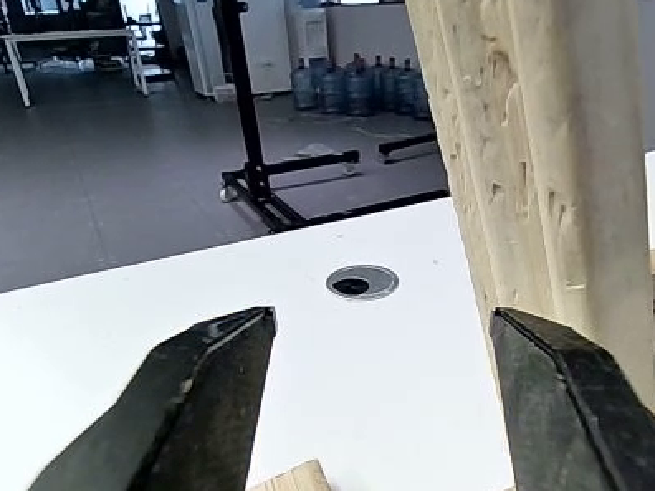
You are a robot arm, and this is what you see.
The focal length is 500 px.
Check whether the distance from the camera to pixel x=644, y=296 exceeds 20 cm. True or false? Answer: false
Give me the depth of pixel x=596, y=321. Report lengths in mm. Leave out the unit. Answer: 99
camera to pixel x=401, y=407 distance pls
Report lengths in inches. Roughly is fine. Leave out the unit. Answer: 11
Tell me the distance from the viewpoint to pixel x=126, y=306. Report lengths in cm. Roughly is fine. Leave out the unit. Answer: 40
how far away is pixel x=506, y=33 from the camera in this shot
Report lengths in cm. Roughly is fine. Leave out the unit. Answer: 8
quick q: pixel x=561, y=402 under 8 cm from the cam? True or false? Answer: true
